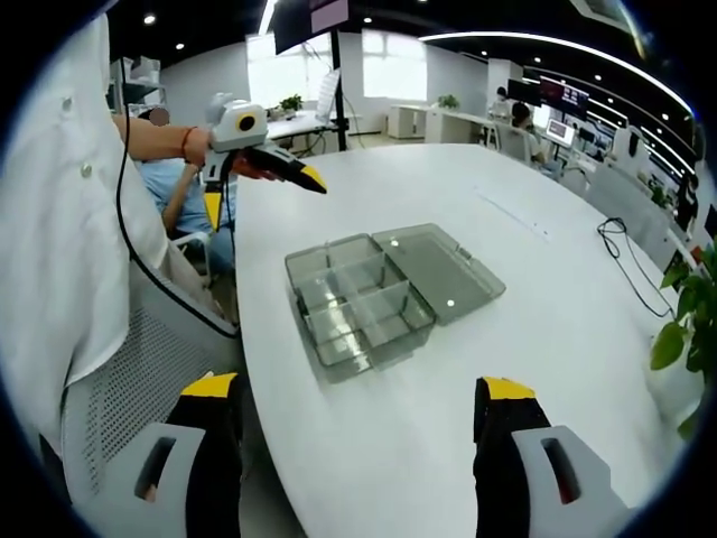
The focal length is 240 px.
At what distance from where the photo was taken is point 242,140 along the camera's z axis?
9.77 inches

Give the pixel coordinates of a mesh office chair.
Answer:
(164, 346)

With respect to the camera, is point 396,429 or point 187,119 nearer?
point 396,429

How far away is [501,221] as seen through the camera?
1.410ft

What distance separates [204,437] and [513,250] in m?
0.47

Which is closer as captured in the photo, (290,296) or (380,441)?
(380,441)

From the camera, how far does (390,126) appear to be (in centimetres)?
428.9

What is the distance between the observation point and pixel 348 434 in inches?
6.94

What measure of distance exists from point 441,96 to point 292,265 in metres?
4.75

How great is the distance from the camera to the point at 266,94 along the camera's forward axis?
3.33m

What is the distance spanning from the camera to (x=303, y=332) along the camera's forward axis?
0.26 metres

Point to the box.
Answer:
[376,293]

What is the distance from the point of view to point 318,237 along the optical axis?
395 millimetres

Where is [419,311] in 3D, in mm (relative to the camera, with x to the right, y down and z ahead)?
(63, 38, 239)

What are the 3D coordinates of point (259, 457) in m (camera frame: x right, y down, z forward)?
(-0.092, 0.170, 0.155)

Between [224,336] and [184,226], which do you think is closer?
[224,336]

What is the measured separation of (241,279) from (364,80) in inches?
209.63

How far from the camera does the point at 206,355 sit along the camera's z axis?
196mm

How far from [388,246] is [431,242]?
6.8cm
